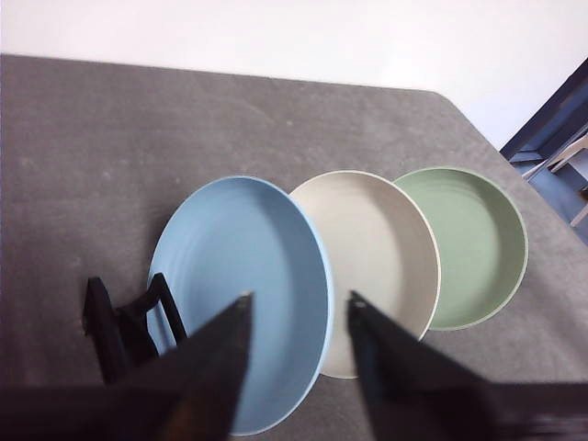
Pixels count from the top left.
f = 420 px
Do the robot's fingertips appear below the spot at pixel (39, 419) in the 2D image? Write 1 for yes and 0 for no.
0
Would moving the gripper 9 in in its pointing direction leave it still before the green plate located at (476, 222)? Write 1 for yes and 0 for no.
1
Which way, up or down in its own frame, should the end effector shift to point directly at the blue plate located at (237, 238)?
down
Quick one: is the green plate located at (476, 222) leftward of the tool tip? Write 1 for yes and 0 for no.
0
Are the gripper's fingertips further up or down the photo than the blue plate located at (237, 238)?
down
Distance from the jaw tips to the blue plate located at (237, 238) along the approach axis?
8.7 in
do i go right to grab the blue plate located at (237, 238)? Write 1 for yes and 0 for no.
0
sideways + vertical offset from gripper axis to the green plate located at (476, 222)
8.3 in right; 4.2 in down
